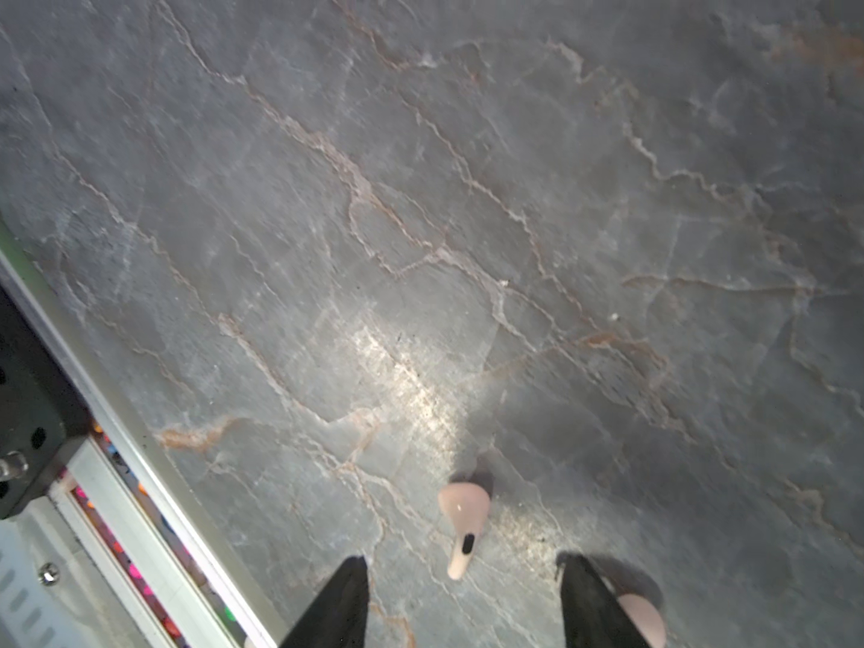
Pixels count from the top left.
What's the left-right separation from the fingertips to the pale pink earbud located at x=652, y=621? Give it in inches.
Right: 2.2 in

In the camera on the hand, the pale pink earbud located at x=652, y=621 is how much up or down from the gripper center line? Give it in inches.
Down: 1.3 in

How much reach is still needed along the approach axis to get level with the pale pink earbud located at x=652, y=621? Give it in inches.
Approx. 0.5 in

